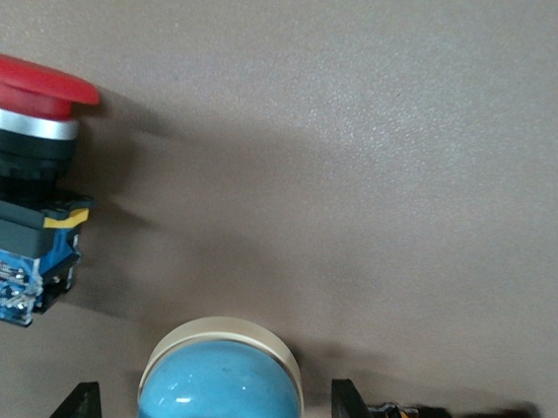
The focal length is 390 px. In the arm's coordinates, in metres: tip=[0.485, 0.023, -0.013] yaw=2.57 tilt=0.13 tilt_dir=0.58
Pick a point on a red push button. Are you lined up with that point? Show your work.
Red push button: at (11, 193)
Where the gripper would land: (215, 388)
Gap right in the picture: about -0.056 m
Gap up in the picture: about 0.085 m
Picture right, in the arm's axes = (cos(yaw), sin(yaw)) = (cos(2.57), sin(2.57)) = (-0.841, 0.541)
Picture up, in the arm's axes = (-sin(yaw), cos(yaw)) = (-0.541, -0.841)
Move = gap right * picture right + gap up * picture up = -0.056 * (-0.841, 0.541) + 0.085 * (-0.541, -0.841) = (0.001, -0.102) m
Target = tip + move = (0.485, 0.023) + (0.001, -0.102) = (0.486, -0.079) m
Length of the move = sqrt(0.001^2 + (-0.102)^2) = 0.102 m
Lined up (within 0.02 m)? 0.102 >= 0.02, so no
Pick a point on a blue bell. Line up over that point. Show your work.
Blue bell: at (219, 406)
Where the gripper would land: (215, 388)
Gap right in the picture: about 0.005 m
Gap up in the picture: about 0.018 m (measured parallel to the ground, though from here the point appears below the landing spot)
Picture right, in the arm's axes = (cos(yaw), sin(yaw)) = (cos(2.57), sin(2.57)) = (-0.841, 0.541)
Picture up, in the arm's axes = (-sin(yaw), cos(yaw)) = (-0.541, -0.841)
Move = gap right * picture right + gap up * picture up = 0.005 * (-0.841, 0.541) + 0.018 * (-0.541, -0.841) = (-0.014, -0.012) m
Target = tip + move = (0.485, 0.023) + (-0.014, -0.012) = (0.471, 0.011) m
Length of the move = sqrt((-0.014)^2 + (-0.012)^2) = 0.018 m
Lined up before moving (within 0.02 m)? 0.018 < 0.02, so yes
